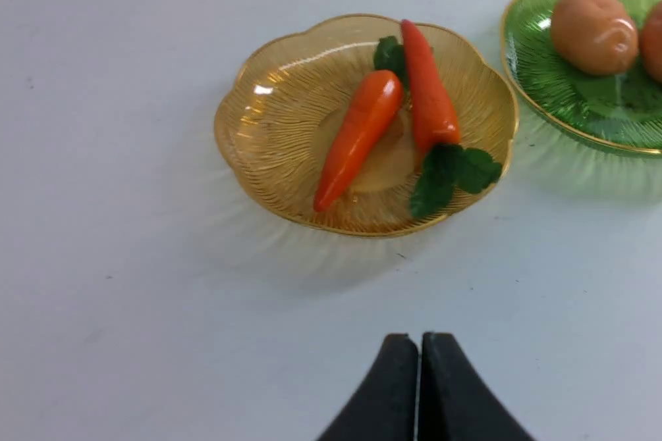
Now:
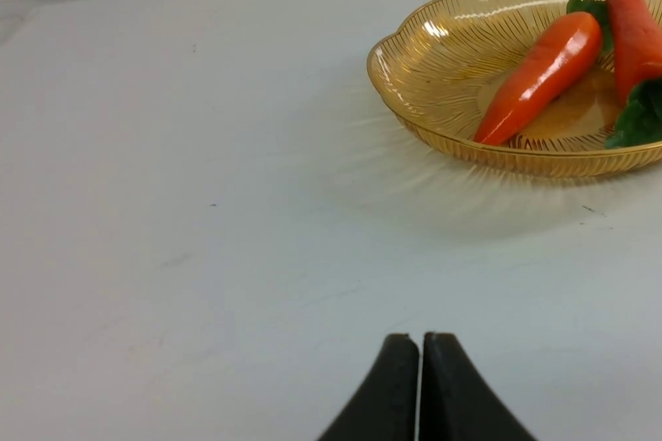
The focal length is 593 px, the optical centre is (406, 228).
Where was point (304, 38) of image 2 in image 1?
[140, 68]
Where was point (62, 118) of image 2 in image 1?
out of view
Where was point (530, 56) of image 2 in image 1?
[348, 119]
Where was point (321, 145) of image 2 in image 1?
[186, 207]
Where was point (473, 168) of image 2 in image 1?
[316, 222]
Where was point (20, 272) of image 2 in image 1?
out of view
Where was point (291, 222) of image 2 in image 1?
[179, 293]
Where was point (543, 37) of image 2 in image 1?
[357, 99]
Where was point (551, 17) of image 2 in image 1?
[363, 58]
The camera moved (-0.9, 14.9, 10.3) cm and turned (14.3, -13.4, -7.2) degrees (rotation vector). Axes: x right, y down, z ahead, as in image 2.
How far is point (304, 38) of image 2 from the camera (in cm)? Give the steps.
In image 1: (140, 68)
Lens distortion: small
Corrected for the turn = (140, 68) rotated by (-14.3, 13.4, 7.2) degrees = (311, 205)
Disparity in y = 205 - 38 = 167 px
Pixels from centre = 205 - 228 = -23 px
Depth = (focal length * move down - pixels from centre * move ahead) / disparity = (593 * 14.9 - (-23) * 10.3) / 167 = (8835.7 - (-236.9)) / 167 = 9072.6 / 167 = 54.3 cm
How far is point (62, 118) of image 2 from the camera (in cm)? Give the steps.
In image 1: out of view, so can't triangulate
Depth ≈ 46.8 cm
